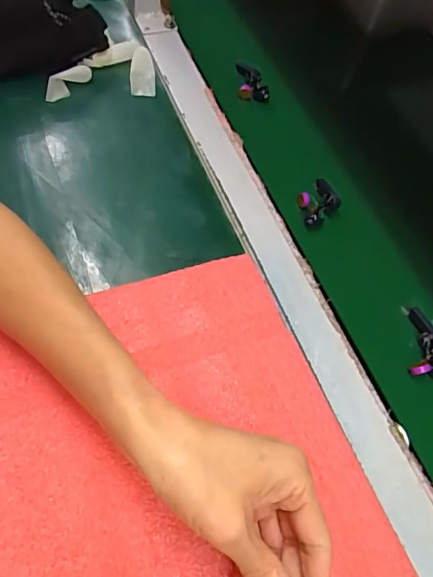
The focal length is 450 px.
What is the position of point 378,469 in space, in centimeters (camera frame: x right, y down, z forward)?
(10.0, 11.1, 28.0)

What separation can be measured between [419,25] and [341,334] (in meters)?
0.42

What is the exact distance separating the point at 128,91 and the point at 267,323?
0.28 meters

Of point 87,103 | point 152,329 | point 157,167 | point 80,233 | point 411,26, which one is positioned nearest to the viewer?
point 152,329

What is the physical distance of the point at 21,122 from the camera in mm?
403

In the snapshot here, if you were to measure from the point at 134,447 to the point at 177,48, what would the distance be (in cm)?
45.0

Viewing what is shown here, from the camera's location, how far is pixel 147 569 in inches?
8.90

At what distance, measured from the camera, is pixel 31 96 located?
42.3cm

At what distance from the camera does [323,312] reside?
13.27 inches

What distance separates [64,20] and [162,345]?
0.34m

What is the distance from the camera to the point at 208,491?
0.630 feet

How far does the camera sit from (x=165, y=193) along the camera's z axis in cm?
38.1

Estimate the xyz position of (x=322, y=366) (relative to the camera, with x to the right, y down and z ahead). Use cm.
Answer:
(7.2, 5.4, 31.2)

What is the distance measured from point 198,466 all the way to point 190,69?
418 mm

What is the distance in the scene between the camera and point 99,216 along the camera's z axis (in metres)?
0.36

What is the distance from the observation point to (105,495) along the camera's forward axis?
24.2cm

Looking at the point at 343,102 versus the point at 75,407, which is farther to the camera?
the point at 343,102

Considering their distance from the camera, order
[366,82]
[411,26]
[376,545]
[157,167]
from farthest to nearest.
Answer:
1. [366,82]
2. [411,26]
3. [157,167]
4. [376,545]

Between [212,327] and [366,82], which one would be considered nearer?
[212,327]

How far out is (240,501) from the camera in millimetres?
193

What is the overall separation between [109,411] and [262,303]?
0.15m

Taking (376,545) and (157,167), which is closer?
(376,545)

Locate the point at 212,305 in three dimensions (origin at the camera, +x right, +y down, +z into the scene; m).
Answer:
(-0.003, 0.012, 0.316)
